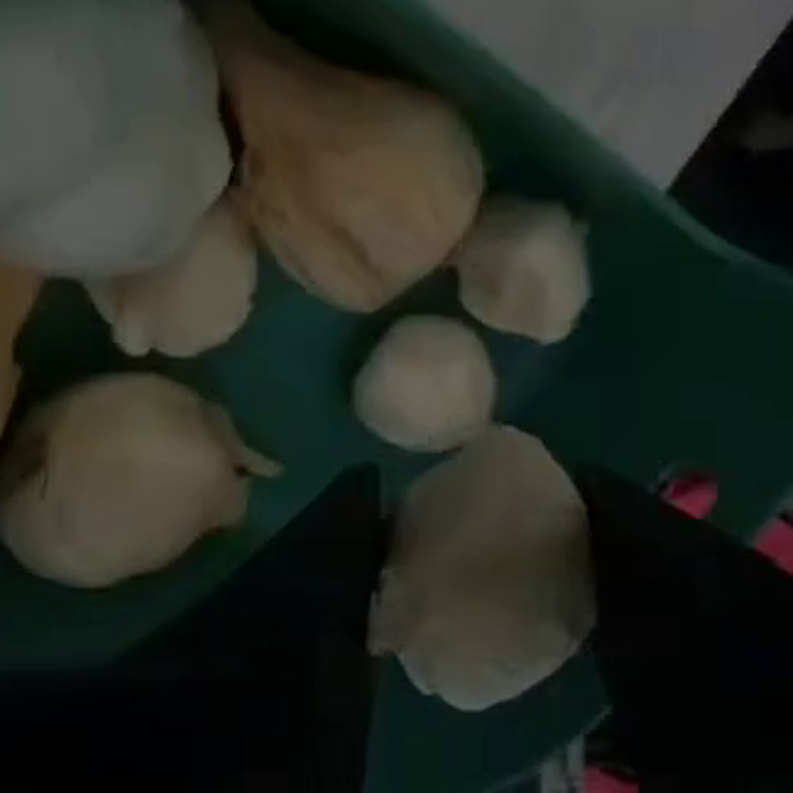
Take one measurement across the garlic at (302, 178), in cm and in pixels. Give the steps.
Actual size ≈ 3.5 cm
Edge pixels: (269, 248), (354, 74)
Apparent size = √((354 - 269)² + (248 - 74)²) = 194 px
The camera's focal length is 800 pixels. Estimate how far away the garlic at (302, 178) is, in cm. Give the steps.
Distance = focal length · actual size / apparent size = 800 · 3.5 / 194 = 14.4 cm
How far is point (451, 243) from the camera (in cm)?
15.9
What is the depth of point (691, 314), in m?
0.183
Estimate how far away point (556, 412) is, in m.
0.210
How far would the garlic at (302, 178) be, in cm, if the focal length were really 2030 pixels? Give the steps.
Distance = focal length · actual size / apparent size = 2030 · 3.5 / 194 = 36.6 cm
